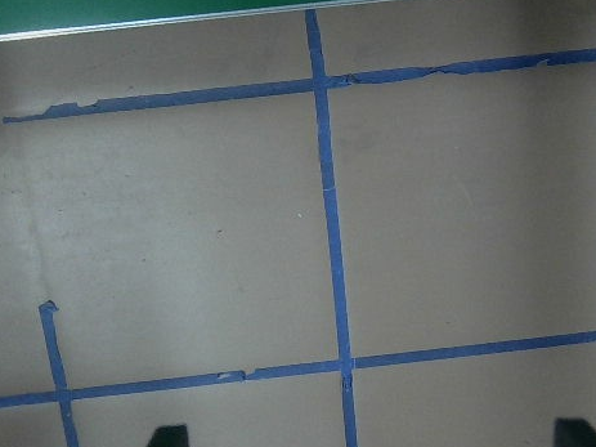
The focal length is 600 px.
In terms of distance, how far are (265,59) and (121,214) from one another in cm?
17.2

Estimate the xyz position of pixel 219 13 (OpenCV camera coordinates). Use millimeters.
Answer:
(-51, -137, 390)

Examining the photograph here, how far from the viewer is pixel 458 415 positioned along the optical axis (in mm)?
533

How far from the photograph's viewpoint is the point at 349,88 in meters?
0.47

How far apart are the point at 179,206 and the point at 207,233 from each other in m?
0.03

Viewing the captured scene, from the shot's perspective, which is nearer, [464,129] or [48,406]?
[464,129]

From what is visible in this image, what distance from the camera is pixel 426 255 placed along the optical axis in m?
0.50

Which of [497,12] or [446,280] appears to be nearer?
[497,12]

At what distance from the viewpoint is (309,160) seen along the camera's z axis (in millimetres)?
484

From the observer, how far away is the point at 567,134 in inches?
18.84

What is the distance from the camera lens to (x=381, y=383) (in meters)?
0.53

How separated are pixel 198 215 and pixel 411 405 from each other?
25.2cm

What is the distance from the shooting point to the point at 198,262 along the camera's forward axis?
50.3 centimetres

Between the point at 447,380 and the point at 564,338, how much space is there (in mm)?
110

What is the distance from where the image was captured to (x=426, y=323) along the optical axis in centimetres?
51.4

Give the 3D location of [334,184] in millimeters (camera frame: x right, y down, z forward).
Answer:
(30, -32, 488)

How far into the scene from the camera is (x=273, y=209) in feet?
1.62

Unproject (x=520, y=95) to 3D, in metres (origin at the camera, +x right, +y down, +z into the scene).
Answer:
(0.180, -0.103, 0.472)

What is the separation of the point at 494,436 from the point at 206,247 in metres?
0.31

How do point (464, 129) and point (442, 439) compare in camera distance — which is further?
point (442, 439)

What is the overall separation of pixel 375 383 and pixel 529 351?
140mm
